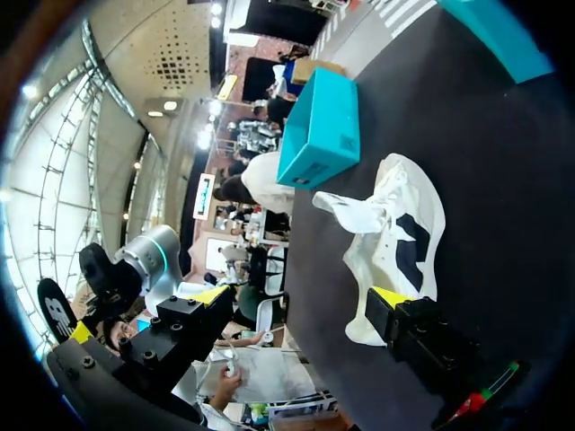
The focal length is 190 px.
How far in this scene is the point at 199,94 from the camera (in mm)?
4436

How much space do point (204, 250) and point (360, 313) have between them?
656.4 centimetres

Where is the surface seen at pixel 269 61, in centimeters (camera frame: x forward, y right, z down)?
(392.5, -86.1, -454.8)

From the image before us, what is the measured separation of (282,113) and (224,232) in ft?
14.614

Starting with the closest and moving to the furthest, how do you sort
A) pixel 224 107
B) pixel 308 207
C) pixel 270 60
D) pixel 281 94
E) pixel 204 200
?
1. pixel 308 207
2. pixel 281 94
3. pixel 270 60
4. pixel 224 107
5. pixel 204 200

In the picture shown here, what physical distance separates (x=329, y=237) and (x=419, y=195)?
1.174ft

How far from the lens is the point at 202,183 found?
18.978ft

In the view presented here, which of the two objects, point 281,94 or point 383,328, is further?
point 281,94

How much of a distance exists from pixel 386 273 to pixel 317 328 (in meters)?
0.446

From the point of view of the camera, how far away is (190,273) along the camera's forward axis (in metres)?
5.852

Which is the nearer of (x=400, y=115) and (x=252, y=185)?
(x=400, y=115)

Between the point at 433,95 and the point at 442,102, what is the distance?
0.094 ft

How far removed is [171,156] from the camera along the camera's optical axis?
5.005m

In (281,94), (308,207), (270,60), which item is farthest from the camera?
(270,60)

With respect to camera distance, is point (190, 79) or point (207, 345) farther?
point (190, 79)

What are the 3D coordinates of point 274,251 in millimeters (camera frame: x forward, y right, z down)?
(1454, -200, 242)

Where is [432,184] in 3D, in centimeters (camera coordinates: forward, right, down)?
(22.5, 19.5, -5.3)

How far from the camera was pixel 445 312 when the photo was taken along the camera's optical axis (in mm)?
179

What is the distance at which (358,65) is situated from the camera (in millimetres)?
1875

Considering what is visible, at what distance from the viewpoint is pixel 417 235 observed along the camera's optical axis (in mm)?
207

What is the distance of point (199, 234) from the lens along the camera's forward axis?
19.554ft

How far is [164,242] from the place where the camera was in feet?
1.099

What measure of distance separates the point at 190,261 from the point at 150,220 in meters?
2.129
